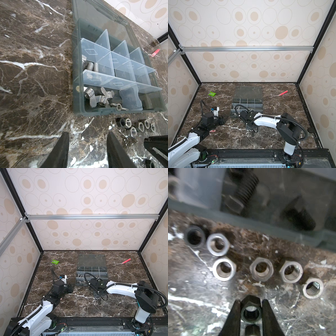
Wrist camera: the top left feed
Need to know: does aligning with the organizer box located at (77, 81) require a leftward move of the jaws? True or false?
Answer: True
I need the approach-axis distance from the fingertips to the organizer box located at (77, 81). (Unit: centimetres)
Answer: Around 9.7 centimetres forward.
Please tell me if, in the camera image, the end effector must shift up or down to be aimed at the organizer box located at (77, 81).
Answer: Up, in the camera frame.
